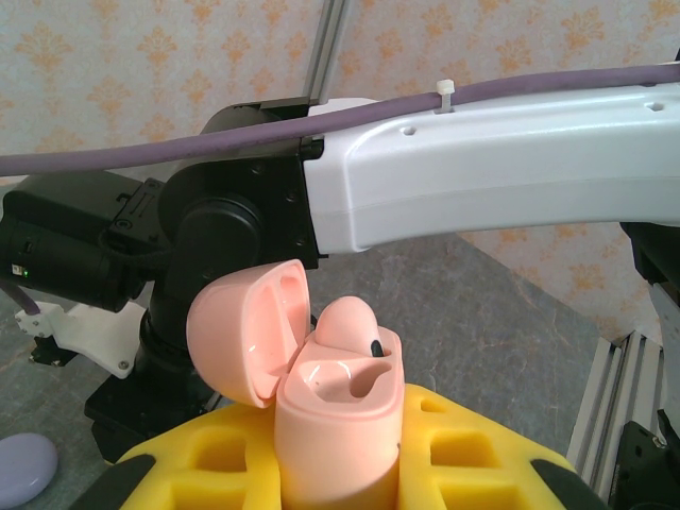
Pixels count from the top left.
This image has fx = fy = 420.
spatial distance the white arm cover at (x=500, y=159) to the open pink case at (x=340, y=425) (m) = 0.139
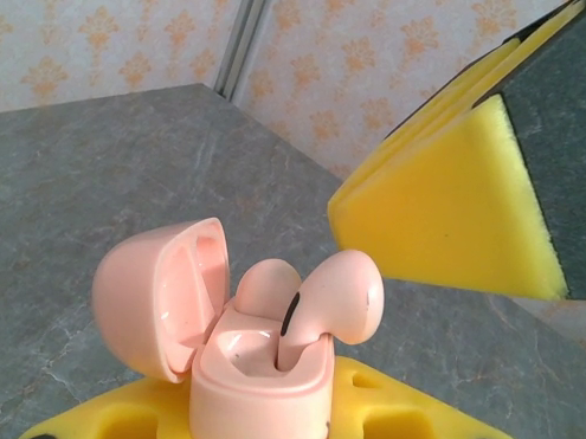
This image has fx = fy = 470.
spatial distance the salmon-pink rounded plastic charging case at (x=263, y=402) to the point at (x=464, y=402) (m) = 0.463
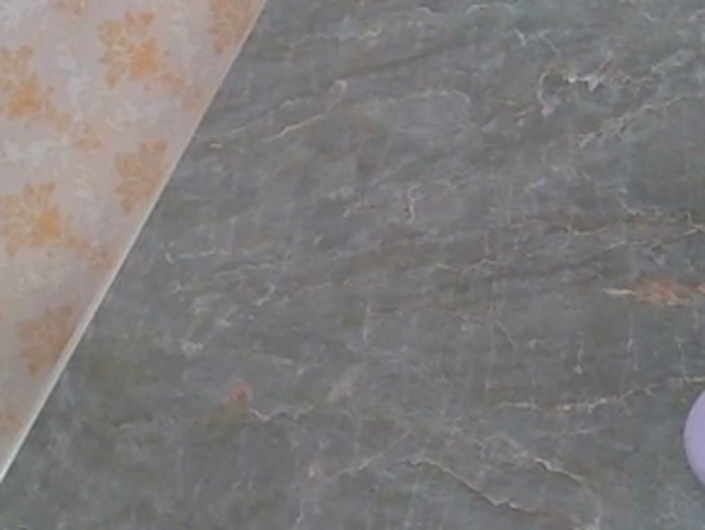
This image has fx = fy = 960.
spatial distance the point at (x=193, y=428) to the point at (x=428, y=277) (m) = 0.166
